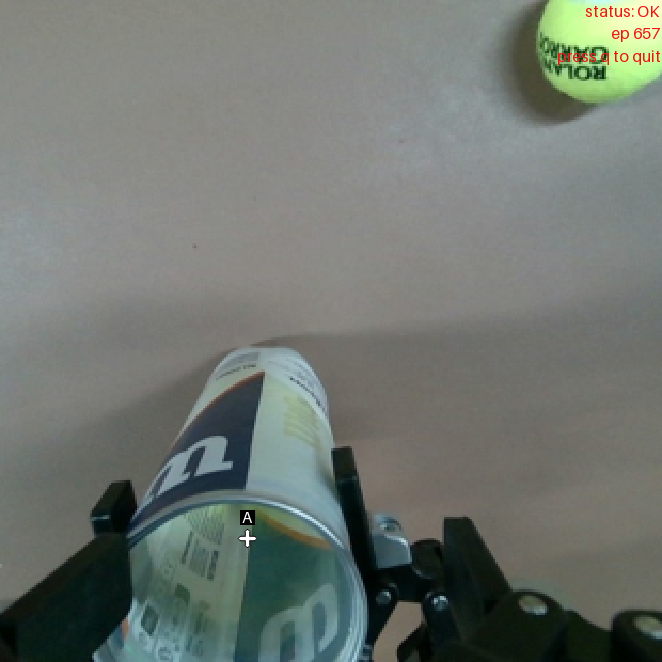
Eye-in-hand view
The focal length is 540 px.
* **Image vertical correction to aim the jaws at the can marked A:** down
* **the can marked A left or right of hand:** left
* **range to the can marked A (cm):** 20.3
